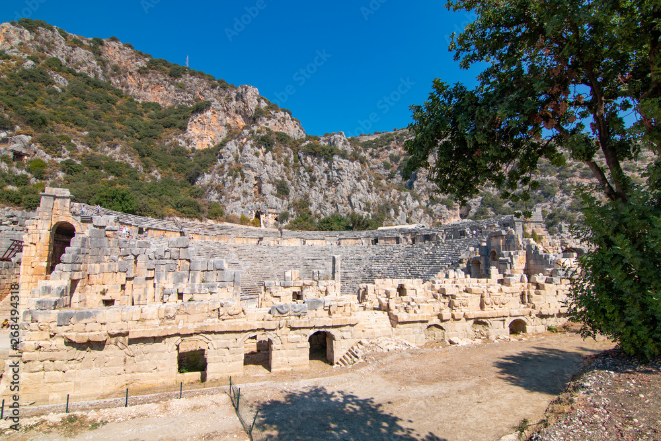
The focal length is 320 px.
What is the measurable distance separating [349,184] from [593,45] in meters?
48.2

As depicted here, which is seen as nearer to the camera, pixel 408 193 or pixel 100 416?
pixel 100 416

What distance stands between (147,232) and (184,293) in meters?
11.7

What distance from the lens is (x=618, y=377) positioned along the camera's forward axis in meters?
4.11

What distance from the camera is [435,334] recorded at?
10570 millimetres

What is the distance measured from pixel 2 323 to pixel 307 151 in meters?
45.7

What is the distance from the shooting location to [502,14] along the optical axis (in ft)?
17.7

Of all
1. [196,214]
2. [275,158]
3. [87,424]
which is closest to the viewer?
[87,424]

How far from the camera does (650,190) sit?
4.55 m

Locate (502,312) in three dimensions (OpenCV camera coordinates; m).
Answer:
(6.05, 3.23, 11.26)

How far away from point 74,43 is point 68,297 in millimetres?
63697

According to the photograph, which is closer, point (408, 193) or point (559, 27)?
point (559, 27)

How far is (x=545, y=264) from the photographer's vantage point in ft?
51.3

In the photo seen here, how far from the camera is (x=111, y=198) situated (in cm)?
2948

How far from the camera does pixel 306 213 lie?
48.2m

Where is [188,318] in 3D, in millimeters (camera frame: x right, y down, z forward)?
(-3773, 2591, 8484)

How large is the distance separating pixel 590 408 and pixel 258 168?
4800 centimetres

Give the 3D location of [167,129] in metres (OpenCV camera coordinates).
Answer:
(-26.83, -15.02, 52.75)

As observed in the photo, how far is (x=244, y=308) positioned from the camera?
30.7ft

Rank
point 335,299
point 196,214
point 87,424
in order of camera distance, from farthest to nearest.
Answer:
point 196,214, point 335,299, point 87,424

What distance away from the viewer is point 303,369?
885cm

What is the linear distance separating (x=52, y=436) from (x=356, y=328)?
22.8 feet

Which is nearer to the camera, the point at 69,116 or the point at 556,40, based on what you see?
the point at 556,40
